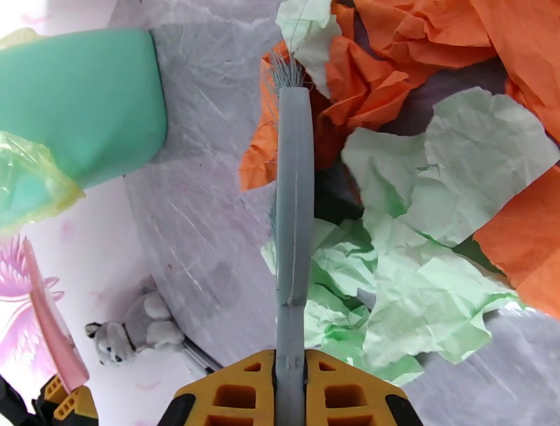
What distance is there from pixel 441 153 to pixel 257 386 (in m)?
0.103

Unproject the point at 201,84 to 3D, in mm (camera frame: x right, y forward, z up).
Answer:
(-75, 234, 113)

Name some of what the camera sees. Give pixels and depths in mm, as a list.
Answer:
- green brush (292, 196): 75 mm
- paper scraps (427, 280): 123 mm

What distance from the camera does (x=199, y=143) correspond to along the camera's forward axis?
0.865ft

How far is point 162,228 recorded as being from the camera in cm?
42.6

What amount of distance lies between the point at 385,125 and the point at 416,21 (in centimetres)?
5.5

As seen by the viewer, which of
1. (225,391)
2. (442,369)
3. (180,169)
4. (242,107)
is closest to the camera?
(225,391)

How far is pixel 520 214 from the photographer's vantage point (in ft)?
0.267

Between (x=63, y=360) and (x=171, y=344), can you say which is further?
(x=171, y=344)

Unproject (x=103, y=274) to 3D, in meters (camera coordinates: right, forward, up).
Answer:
(-0.435, 0.588, -0.143)

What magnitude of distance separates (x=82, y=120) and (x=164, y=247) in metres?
0.274

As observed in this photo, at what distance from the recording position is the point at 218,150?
245 mm

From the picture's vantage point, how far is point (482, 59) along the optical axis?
0.085 metres

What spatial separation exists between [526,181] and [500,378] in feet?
0.398

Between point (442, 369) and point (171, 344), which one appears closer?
point (442, 369)

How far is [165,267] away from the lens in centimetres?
48.7

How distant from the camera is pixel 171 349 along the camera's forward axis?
0.604m

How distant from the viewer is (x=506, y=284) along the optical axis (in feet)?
0.312
